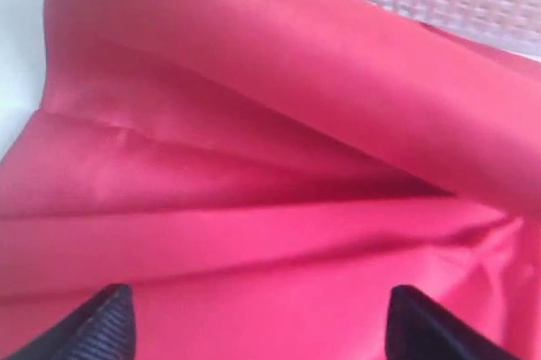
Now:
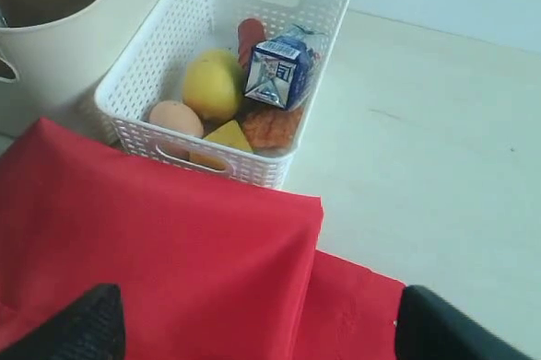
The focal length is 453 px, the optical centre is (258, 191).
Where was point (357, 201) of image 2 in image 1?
out of view
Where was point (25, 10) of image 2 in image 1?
out of view
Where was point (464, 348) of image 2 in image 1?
on the gripper
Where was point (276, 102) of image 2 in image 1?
out of view
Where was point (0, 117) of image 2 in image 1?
out of view
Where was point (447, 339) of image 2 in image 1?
on the gripper
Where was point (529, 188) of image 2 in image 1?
out of view
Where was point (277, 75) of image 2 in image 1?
out of view
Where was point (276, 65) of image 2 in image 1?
out of view
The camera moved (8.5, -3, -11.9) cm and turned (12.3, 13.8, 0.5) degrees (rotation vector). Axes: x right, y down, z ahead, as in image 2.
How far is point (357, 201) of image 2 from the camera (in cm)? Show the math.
Match in image 1: out of view, so can't triangulate
Depth by eye ≈ 38.4 cm
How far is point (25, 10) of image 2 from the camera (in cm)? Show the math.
Match in image 1: out of view, so can't triangulate
Depth by eye ≈ 35.9 cm
